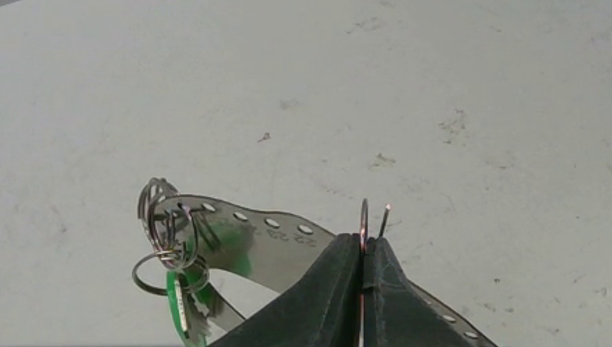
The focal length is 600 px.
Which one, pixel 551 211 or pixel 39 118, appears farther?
pixel 39 118

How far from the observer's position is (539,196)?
0.429 m

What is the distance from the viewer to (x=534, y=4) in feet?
1.823

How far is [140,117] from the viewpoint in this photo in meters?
0.516

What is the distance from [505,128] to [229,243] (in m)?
0.356

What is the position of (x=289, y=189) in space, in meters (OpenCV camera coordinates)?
(-0.011, 0.012, 0.457)

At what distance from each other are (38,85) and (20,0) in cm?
12.8

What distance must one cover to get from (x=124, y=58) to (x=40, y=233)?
0.593 feet

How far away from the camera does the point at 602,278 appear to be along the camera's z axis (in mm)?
385

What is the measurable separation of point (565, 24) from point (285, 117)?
0.277m

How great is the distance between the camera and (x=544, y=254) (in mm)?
400

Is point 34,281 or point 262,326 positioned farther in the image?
point 34,281

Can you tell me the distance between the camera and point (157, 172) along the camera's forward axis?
479mm

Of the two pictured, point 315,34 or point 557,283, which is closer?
point 557,283

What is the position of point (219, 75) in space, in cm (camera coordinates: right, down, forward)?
(-7.3, -8.5, 53.6)

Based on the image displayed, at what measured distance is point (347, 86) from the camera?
0.514 m

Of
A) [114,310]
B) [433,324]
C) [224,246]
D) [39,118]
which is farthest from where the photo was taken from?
[39,118]

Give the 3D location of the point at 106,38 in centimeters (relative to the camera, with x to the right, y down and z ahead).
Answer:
(-18.1, -12.4, 58.0)

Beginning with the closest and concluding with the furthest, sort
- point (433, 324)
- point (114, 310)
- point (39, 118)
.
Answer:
point (433, 324) < point (114, 310) < point (39, 118)

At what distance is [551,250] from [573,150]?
3.74 inches

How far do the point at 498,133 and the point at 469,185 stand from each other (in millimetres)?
58

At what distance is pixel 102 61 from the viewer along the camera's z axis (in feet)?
1.841

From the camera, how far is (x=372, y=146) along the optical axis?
473 millimetres
